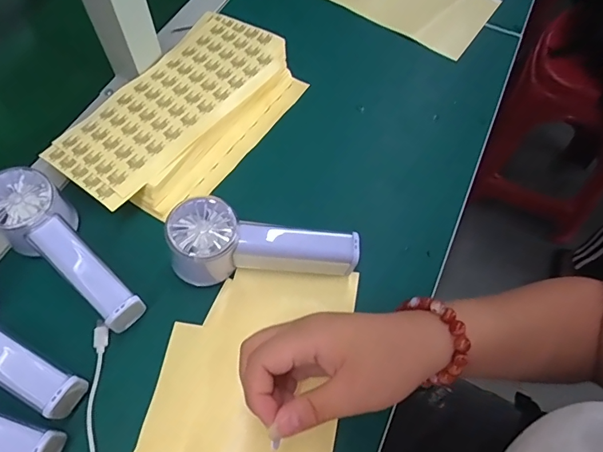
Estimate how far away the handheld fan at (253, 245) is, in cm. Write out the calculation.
Endpoints: (169, 248), (357, 233)
True size ≈ 15.3 cm
Apparent size = √((357 - 169)² + (248 - 233)²) = 189 px
Focal length ≈ 440 px
Distance from the camera = focal length × true size / apparent size = 440 × 15.3 / 189 = 35.6 cm
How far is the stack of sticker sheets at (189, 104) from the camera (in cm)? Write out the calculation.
Endpoints: (94, 197), (283, 39)
True size ≈ 24.8 cm
Apparent size = √((283 - 94)² + (197 - 39)²) = 246 px
Distance from the camera = focal length × true size / apparent size = 440 × 24.8 / 246 = 44.4 cm
